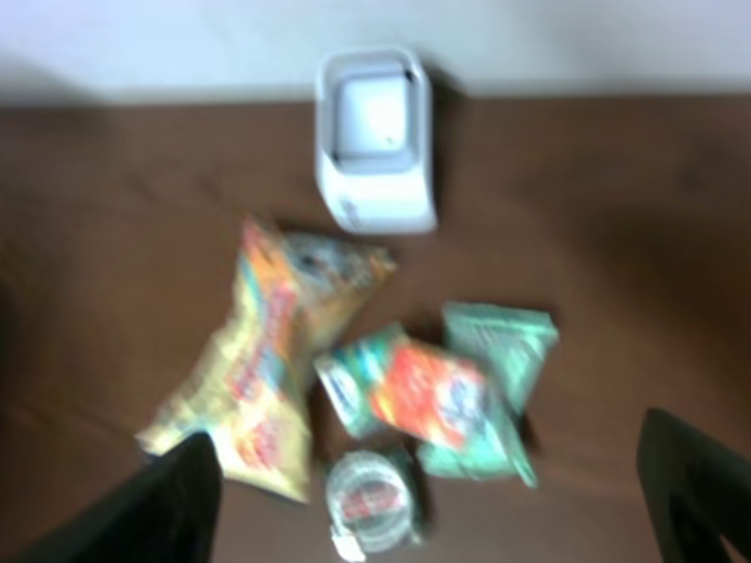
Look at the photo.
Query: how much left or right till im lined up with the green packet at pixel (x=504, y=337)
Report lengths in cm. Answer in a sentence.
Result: The left-right offset of the green packet at pixel (x=504, y=337) with respect to the end effector is 6.4 cm right.
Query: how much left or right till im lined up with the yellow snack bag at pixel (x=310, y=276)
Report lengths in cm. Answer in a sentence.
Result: The left-right offset of the yellow snack bag at pixel (x=310, y=276) with respect to the end effector is 7.9 cm left.
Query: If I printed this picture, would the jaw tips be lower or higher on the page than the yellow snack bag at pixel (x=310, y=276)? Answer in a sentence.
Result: In the picture, the jaw tips appear lower than the yellow snack bag at pixel (x=310, y=276).
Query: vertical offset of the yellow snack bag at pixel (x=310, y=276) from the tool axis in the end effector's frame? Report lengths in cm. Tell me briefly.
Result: You'd move 8.2 cm down.
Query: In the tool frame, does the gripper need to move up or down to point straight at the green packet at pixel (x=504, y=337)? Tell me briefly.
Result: Move down.
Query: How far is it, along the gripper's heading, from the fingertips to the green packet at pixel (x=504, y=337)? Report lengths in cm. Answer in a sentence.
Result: The approach-axis offset between the TCP and the green packet at pixel (x=504, y=337) is 24.8 cm.
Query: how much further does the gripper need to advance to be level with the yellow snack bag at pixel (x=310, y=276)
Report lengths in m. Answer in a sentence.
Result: The remaining forward travel before the fingers are even with the yellow snack bag at pixel (x=310, y=276) is 0.270 m.
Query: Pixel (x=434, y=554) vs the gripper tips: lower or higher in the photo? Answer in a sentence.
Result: Pixel (x=434, y=554) is lower in the photo.
